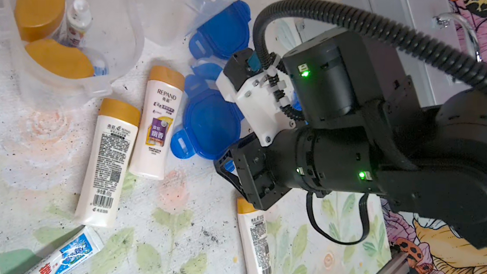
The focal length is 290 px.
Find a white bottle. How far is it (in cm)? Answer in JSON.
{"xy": [165, 88], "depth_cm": 33.3}
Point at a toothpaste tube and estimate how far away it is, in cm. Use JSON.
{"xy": [83, 245], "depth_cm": 28.4}
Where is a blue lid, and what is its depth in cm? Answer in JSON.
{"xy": [223, 35], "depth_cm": 40.6}
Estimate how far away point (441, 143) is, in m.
0.17
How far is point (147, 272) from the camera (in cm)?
32.6
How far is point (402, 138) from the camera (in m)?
0.19
